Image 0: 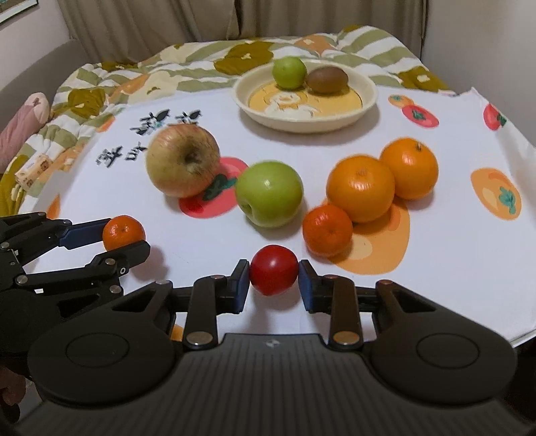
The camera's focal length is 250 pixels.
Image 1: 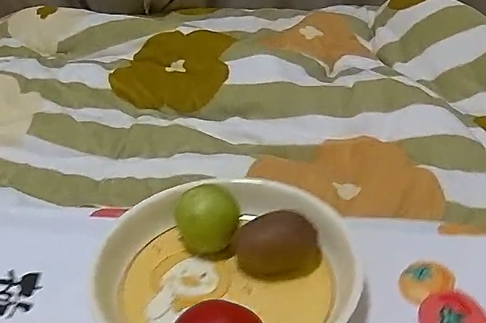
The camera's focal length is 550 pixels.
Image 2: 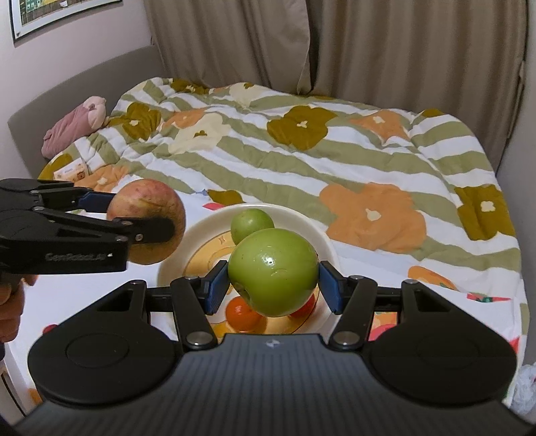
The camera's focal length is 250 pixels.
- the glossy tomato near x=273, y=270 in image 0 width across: 1.2 in
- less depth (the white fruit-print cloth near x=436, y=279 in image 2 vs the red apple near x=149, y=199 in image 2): The red apple
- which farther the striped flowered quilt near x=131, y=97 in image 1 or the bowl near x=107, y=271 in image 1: The striped flowered quilt
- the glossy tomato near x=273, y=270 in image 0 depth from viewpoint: 5.2 in
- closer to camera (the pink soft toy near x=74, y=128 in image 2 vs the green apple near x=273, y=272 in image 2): The green apple
